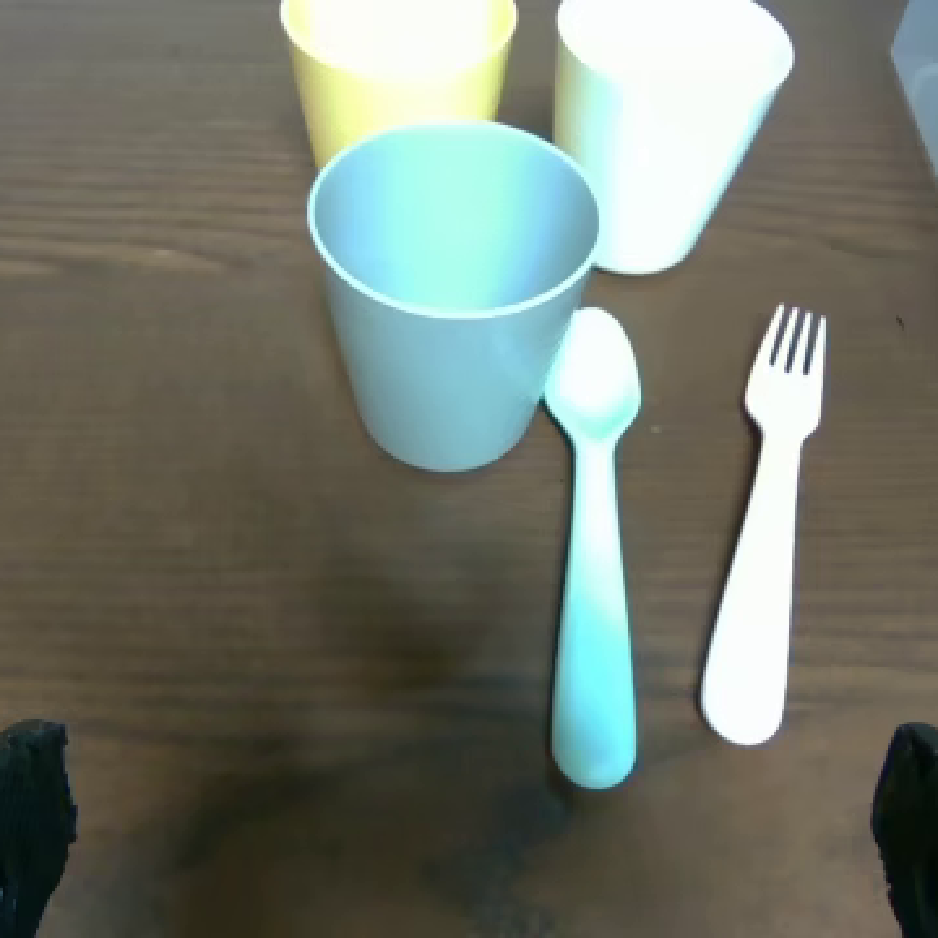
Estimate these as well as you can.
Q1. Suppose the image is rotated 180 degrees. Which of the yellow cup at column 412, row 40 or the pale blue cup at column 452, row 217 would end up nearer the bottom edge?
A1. the yellow cup

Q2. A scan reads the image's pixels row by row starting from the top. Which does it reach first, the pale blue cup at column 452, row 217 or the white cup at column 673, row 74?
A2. the white cup

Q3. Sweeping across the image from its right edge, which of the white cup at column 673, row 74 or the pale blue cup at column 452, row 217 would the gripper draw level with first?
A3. the white cup

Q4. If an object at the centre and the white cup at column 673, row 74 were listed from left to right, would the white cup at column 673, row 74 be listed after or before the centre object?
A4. after

